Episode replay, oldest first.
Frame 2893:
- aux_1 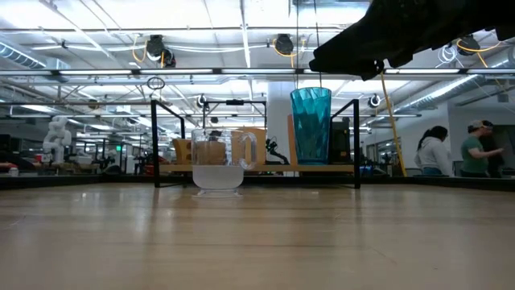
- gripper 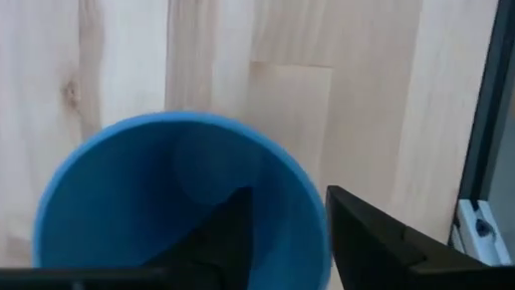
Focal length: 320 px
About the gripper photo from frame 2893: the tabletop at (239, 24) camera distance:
17.4 cm.
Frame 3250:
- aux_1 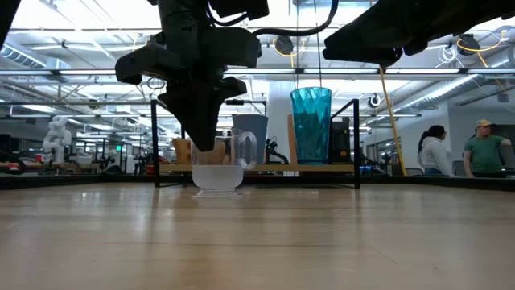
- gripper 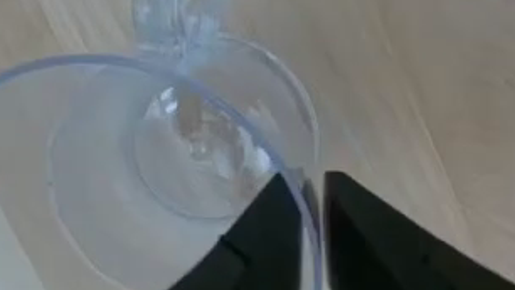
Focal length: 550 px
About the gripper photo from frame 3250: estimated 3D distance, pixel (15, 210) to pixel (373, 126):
12.0 cm.
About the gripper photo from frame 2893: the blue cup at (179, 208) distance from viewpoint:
17.3 cm.
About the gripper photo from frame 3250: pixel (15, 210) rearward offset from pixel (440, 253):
11.2 cm.
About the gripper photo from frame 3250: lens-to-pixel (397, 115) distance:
15.6 cm.
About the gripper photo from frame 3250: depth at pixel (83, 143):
17.4 cm.
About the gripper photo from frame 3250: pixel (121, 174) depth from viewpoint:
17.5 cm.
